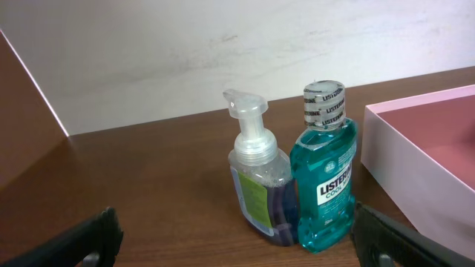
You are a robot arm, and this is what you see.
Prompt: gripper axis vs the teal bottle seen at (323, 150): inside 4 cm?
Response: no

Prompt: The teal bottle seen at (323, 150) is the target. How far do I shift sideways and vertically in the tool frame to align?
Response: right 7.0 cm / down 2.6 cm

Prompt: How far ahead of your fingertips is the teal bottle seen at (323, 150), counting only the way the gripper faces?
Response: 9.9 cm

